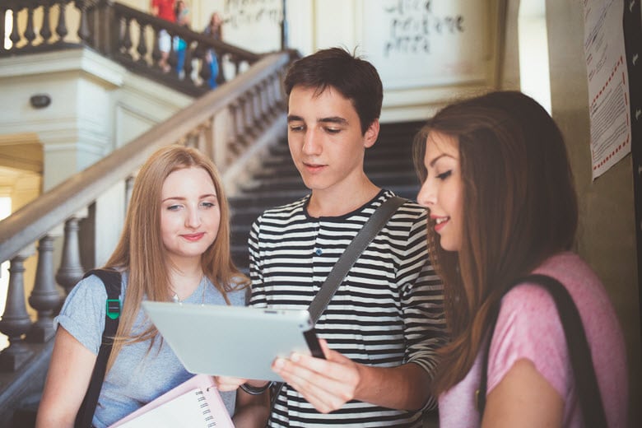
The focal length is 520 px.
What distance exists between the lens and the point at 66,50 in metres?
4.21

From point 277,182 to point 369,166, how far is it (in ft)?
2.46

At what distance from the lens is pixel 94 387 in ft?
4.16

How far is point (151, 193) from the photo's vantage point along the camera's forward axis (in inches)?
54.8

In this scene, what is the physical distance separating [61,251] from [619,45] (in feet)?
7.88

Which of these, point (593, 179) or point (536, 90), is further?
point (536, 90)

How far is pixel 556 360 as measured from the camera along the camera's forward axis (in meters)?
0.64

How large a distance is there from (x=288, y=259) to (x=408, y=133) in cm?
395

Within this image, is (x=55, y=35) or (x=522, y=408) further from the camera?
(x=55, y=35)

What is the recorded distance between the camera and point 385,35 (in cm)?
672

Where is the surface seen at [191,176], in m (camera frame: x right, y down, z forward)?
(-0.36, -0.10, 1.43)

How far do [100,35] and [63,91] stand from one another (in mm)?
1383

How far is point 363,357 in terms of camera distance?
121 centimetres

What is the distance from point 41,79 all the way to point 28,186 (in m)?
1.09

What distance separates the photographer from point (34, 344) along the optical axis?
2.27 m

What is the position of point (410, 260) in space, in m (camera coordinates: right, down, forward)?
(0.20, 0.11, 1.17)

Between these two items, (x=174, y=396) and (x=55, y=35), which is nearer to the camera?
(x=174, y=396)

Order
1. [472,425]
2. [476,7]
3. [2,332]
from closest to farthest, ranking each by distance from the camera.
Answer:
[472,425] → [2,332] → [476,7]

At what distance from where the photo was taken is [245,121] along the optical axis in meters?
4.59

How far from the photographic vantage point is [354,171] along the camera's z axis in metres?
1.29

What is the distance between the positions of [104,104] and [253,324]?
4.60m

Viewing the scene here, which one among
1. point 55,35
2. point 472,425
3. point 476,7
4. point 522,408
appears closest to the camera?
point 522,408

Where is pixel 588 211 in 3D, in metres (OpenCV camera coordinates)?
(0.62, 0.00, 1.20)
